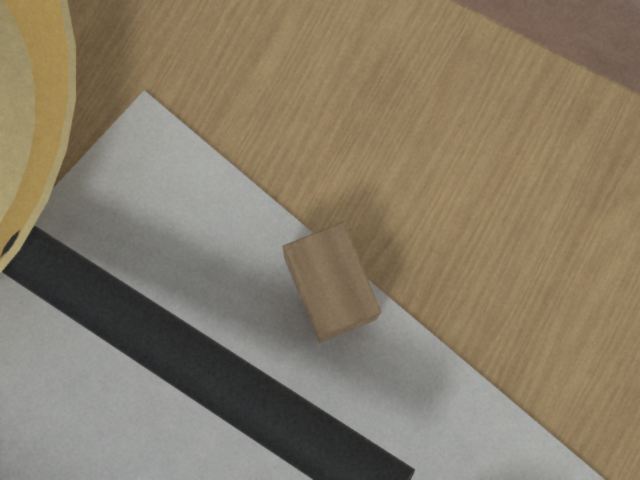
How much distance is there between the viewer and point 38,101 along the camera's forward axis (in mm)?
425

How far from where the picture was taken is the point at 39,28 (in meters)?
0.42

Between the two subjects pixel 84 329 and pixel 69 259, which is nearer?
pixel 69 259

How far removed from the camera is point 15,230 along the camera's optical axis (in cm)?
38.8

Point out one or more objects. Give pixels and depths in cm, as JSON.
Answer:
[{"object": "block", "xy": [331, 282], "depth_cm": 38.5}]

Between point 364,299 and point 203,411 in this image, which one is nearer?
point 364,299

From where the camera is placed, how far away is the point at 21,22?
43.2cm

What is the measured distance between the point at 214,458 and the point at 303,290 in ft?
0.27

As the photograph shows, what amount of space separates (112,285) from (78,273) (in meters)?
0.01

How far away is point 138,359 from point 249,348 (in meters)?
0.06

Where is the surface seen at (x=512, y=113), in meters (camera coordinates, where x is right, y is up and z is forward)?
(0.083, 0.055, 0.435)

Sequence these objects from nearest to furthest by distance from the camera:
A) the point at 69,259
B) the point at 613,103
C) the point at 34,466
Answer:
1. the point at 69,259
2. the point at 34,466
3. the point at 613,103

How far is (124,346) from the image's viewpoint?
365 mm

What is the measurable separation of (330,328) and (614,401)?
0.13 m

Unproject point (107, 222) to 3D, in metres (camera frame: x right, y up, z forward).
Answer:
(-0.089, 0.007, 0.423)

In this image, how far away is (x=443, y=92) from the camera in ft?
1.43

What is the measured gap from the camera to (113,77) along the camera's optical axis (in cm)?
43.6

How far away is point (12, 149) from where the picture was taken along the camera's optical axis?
426mm
